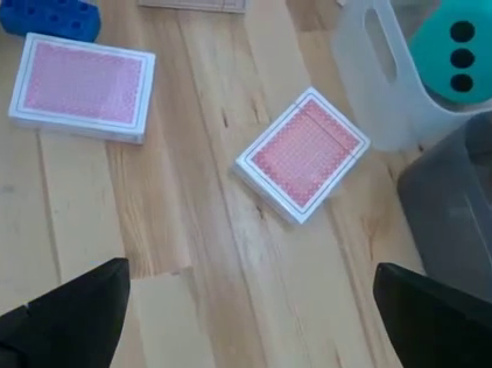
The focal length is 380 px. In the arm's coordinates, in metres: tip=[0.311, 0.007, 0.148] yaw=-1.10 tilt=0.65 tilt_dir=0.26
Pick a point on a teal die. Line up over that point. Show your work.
Teal die: at (483, 41)
Going straight down, the gripper lands at: (195, 298)
Error right in the picture ≈ 0.198 m
Error up in the picture ≈ 0.180 m
Picture right, in the arm's axes = (cos(yaw), sin(yaw)) = (cos(-1.10), sin(-1.10)) = (0.454, -0.891)
Picture up, in the arm's axes = (-sin(yaw), cos(yaw)) = (0.891, 0.454)
Move = error right · picture right + error up · picture up = 0.198 · (0.454, -0.891) + 0.180 · (0.891, 0.454) = (0.250, -0.095) m
New position = tip + move = (0.311, 0.007) + (0.250, -0.095) = (0.561, -0.088) m
Length of the move = √(0.250² + (-0.095)²) = 0.267 m
Lined up already (within 0.02 m)? 0.267 ≥ 0.02, so no
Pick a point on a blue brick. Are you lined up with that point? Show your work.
Blue brick: at (58, 18)
Going straight down, the gripper lands at: (195, 298)
Error right in the picture ≈ -0.106 m
Error up in the picture ≈ 0.197 m
Picture right, in the arm's axes = (cos(yaw), sin(yaw)) = (cos(-1.10), sin(-1.10)) = (0.454, -0.891)
Picture up, in the arm's axes = (-sin(yaw), cos(yaw)) = (0.891, 0.454)
Move = error right · picture right + error up · picture up = -0.106 · (0.454, -0.891) + 0.197 · (0.891, 0.454) = (0.127, 0.184) m
New position = tip + move = (0.311, 0.007) + (0.127, 0.184) = (0.438, 0.191) m
Length of the move = √(0.127² + 0.184²) = 0.224 m
Lined up (within 0.02 m)? 0.224 ≥ 0.02, so no
